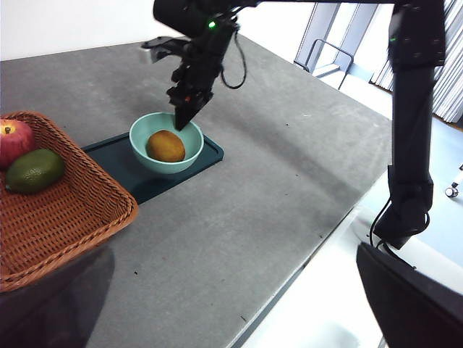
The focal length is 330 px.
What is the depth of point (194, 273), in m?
0.47
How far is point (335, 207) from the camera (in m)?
0.66
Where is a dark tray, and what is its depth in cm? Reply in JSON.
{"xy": [113, 154], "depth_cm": 61.2}
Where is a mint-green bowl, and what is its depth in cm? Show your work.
Location: (150, 123)
Opposite edges: (131, 143), (203, 143)
Apparent size = 203 - 131 = 72 px
Actual size ≈ 12.4 cm
Distance = focal length * actual size / apparent size = 330 * 12.4 / 72 = 56.8 cm
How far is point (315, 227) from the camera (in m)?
0.60
